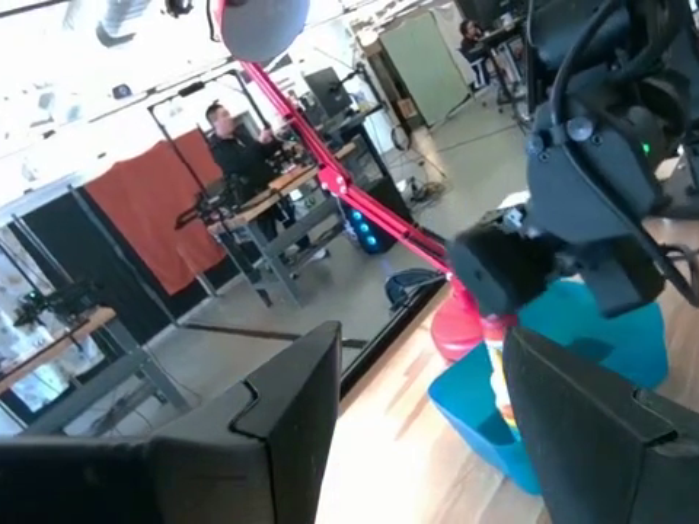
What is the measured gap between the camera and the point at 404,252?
362.7 cm

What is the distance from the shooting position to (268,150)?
4029mm

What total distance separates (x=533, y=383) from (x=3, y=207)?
4832 millimetres

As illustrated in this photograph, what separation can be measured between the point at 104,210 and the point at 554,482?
4.597 meters

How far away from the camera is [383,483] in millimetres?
459

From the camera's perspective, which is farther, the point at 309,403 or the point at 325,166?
the point at 325,166

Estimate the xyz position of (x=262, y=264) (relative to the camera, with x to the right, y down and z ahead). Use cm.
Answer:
(-73.7, 2.0, 415.5)

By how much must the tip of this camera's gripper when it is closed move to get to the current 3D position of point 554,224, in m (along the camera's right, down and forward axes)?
(0.094, -0.041, 0.144)

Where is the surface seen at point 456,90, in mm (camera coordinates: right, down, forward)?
(1197, -1904, 5172)

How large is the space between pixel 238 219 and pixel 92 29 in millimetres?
2133

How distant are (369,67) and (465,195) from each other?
202.4cm

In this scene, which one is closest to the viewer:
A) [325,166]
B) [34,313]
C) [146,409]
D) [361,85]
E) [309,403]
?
[309,403]

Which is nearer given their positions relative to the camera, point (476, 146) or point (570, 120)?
point (570, 120)

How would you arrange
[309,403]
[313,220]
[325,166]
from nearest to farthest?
[309,403] → [325,166] → [313,220]

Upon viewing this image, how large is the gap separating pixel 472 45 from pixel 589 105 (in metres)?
5.479

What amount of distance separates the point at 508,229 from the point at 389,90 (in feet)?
16.637

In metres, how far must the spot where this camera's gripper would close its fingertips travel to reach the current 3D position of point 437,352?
0.518

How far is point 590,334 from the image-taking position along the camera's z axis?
460 millimetres

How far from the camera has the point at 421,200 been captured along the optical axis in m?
4.397

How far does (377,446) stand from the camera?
513 mm

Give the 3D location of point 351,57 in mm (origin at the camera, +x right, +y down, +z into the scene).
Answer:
(32, -2126, 4920)

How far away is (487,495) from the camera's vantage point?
382 mm

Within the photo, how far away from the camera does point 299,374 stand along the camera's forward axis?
0.256ft

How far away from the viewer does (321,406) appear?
3.27 inches

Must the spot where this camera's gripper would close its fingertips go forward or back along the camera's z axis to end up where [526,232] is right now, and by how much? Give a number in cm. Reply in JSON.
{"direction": "forward", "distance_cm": 22.2}

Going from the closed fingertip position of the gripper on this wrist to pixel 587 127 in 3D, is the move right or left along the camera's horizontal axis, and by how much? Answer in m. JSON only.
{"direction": "right", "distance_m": 0.097}

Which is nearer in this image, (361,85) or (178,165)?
(178,165)
